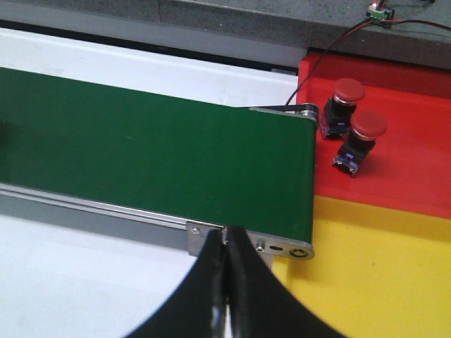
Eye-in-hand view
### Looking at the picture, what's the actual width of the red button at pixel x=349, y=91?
3.6 cm

